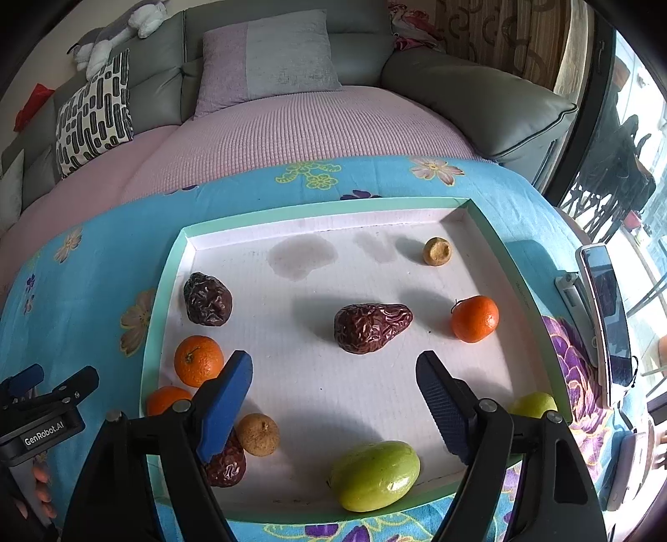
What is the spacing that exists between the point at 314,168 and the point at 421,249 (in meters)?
0.178

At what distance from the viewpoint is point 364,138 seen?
0.368 m

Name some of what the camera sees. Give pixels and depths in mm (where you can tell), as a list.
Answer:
- plush toy [112,37]
- grey sofa [479,96]: 356 mm

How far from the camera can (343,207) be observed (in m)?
0.224

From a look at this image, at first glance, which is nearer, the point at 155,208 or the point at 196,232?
the point at 196,232

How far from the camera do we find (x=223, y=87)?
0.477 metres

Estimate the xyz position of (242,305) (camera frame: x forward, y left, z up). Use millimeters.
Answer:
(196, 72, -15)

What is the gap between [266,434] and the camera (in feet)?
0.408

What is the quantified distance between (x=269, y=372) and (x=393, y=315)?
3.64 inches

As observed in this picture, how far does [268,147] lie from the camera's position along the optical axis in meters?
0.360

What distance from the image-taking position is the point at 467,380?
156mm

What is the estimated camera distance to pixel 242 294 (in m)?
0.202

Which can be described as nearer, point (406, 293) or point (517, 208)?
point (406, 293)

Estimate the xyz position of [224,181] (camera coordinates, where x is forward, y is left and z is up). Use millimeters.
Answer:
(302, 144, 142)

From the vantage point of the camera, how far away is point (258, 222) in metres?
0.222

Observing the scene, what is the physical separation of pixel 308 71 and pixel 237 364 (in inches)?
27.98

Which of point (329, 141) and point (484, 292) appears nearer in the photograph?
point (484, 292)

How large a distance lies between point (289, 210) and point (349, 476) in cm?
20.7
